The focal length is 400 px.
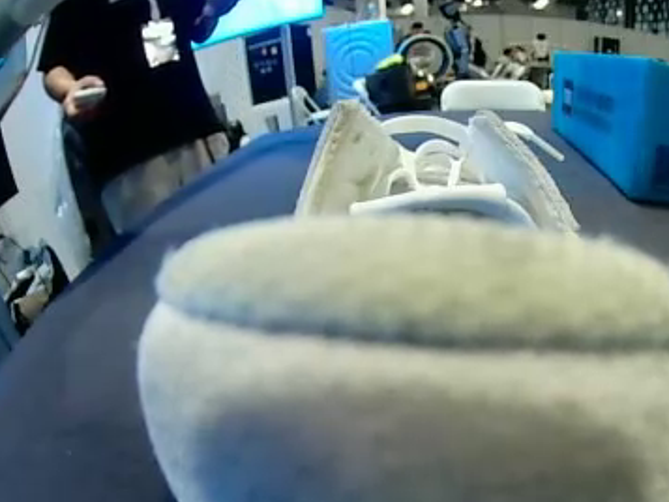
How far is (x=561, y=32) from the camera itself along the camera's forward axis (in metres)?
4.631

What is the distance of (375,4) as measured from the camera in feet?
14.363

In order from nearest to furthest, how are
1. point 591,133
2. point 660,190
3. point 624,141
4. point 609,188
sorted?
point 660,190 < point 624,141 < point 609,188 < point 591,133

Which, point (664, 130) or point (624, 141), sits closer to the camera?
point (664, 130)

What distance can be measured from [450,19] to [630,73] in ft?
10.860

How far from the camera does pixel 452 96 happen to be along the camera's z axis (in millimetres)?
1512

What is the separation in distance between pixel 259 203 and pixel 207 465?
1.393 ft

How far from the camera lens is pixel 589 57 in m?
0.370

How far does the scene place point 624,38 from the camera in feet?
13.885

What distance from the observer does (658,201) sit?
27.8 cm

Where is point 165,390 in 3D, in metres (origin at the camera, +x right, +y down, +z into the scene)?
(-0.022, 0.015, 0.044)

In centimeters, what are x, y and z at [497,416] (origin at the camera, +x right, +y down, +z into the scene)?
(1.5, 1.6, 3.3)

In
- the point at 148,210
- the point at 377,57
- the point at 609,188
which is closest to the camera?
the point at 609,188

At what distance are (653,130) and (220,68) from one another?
4704mm

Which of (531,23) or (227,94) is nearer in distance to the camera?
(227,94)

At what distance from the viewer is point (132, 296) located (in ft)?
1.076

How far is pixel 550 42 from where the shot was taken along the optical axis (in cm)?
473.1

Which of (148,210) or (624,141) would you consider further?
(148,210)

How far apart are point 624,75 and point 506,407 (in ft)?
1.302

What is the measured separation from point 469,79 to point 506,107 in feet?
6.045

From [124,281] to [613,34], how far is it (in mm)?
6672

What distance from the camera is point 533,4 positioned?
182.60 inches

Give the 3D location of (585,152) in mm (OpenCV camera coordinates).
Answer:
(298, -140, 414)
